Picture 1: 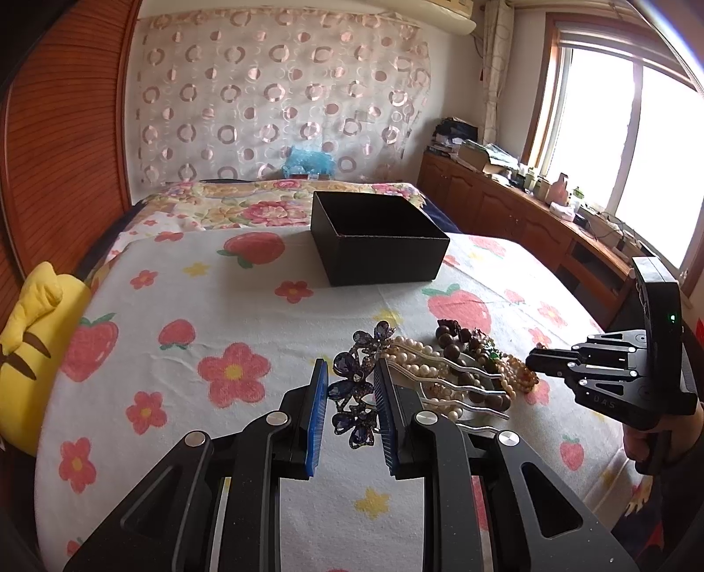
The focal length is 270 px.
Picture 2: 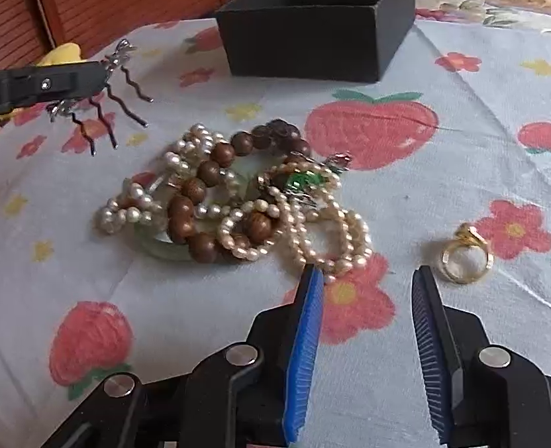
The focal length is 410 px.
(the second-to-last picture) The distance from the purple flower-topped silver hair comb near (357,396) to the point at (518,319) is 10.1in.
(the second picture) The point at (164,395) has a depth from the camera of 3.2in.
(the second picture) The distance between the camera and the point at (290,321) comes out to 3.8in.
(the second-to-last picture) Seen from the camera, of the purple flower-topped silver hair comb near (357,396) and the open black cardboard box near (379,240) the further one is the open black cardboard box.
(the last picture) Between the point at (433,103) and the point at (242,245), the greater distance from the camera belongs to the point at (433,103).
